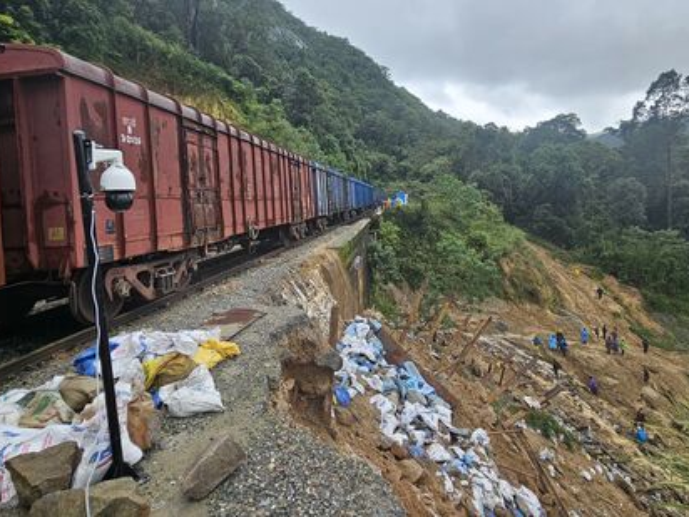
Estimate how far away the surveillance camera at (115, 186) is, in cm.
299.2
